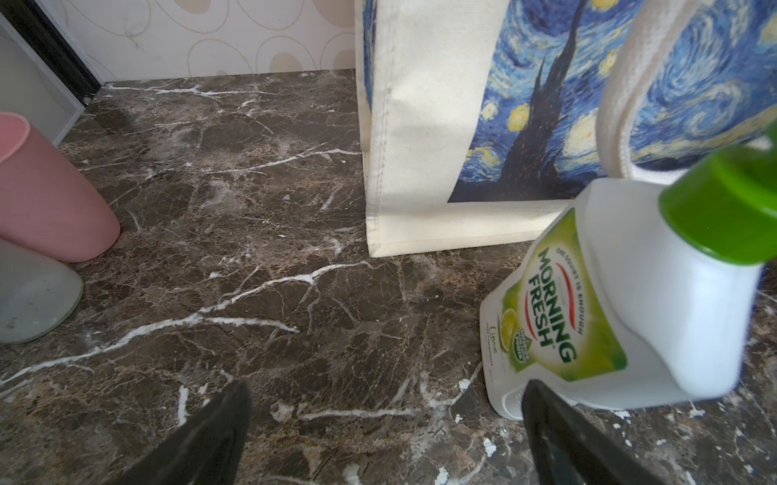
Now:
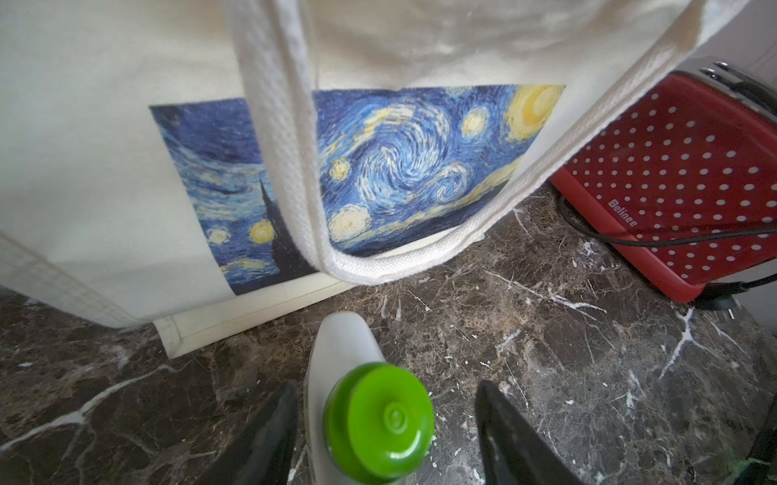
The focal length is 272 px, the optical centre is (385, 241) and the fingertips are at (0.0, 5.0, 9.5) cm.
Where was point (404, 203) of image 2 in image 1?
[651, 124]
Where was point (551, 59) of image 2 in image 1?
out of view
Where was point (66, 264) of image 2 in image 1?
[395, 104]
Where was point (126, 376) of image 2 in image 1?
[339, 261]
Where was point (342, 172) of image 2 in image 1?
[609, 67]
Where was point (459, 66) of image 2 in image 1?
out of view
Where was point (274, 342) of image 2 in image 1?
[451, 269]
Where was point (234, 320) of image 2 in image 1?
[419, 241]
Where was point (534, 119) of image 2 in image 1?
out of view
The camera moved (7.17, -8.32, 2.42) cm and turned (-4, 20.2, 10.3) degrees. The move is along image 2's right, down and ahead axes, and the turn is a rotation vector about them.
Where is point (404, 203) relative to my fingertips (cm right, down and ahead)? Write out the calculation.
In image 1: (651, 124)
Lens distortion: small
Corrected for the turn = (651, 124) rotated by (4, -20.2, -10.3) degrees = (492, 98)
Shift in y = 98 - 203 = -105 px
Pixels from centre = 98 - 241 = -143 px
Depth = (focal length * move down - pixels from centre * move ahead) / shift = (272 * (-8.32) - (-143) * 2.42) / (-105) = (-2263.04 - (-346.06)) / (-105) = -1916.98 / (-105) = 18.3 cm
Right of the camera = (x - centre x) * depth / focal length = (404 - 385) * 18.3 / 272 = 1.3 cm
Down from the camera = (y - centre y) * depth / focal length = (203 - 241) * 18.3 / 272 = -2.6 cm
Offset = (right, down, depth) - fingertips = (1.3, -2.6, 18.3) - (0.0, 5.0, 9.5) = (1.3, -7.6, 8.8) cm
Between the fingers? no
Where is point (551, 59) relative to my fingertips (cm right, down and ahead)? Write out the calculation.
In image 1: out of view, so can't triangulate
Depth ≈ 15.4 cm
Right of the camera ≈ 9.4 cm
Down from the camera ≈ -9.7 cm
Offset = (right, down, depth) - fingertips = (9.4, -9.7, 15.4) - (0.0, 5.0, 9.5) = (9.4, -14.7, 5.9) cm
Between the fingers? no
